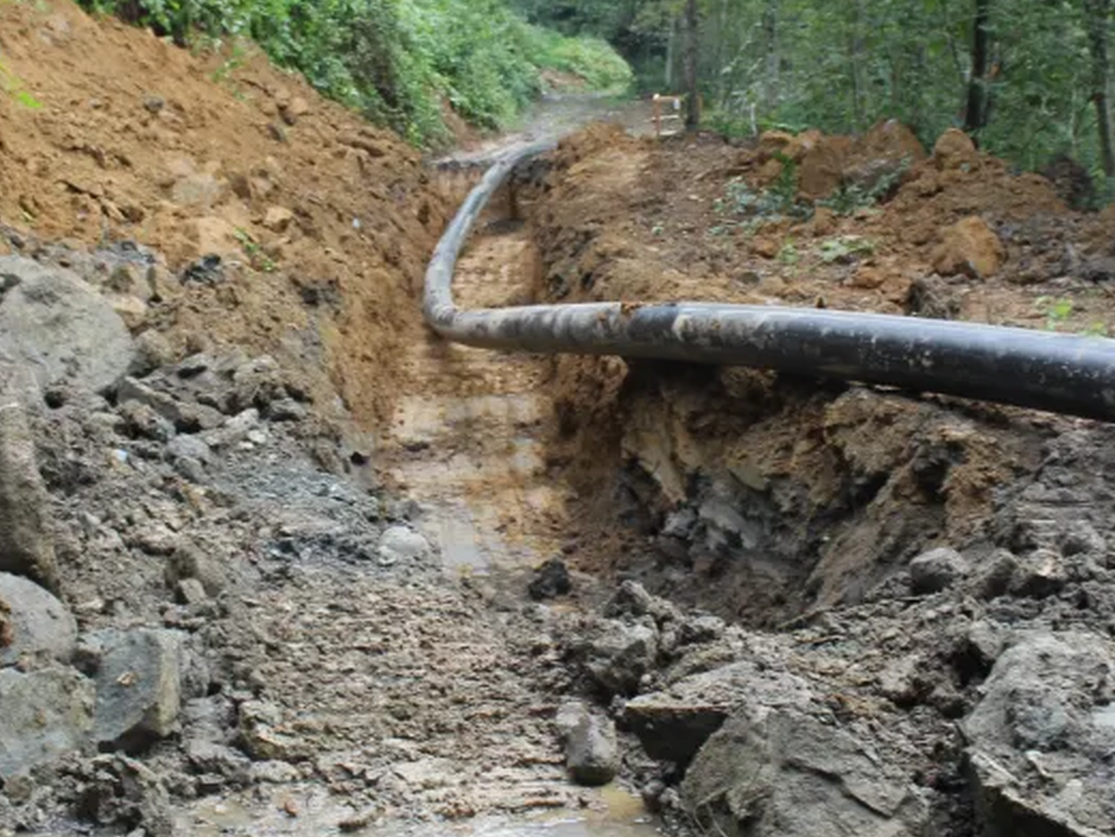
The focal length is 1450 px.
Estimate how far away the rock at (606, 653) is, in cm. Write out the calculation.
Endpoints: (564, 649), (660, 649)
Physical size ≈ 30.0 cm
Size in the image = 660 - 564 = 96 px
Depth = focal length · physical size / size in the image = 1450 · 30.0 / 96 = 453.1 cm
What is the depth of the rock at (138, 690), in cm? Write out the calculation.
Endpoints: (136, 628), (136, 752)
Physical size ≈ 34.6 cm
Size in the image = 752 - 628 = 124 px
Depth = focal length · physical size / size in the image = 1450 · 34.6 / 124 = 404.6 cm
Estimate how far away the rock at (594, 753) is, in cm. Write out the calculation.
Endpoints: (591, 711), (591, 786)
Physical size ≈ 20.9 cm
Size in the image = 786 - 711 = 75 px
Depth = focal length · physical size / size in the image = 1450 · 20.9 / 75 = 404.1 cm
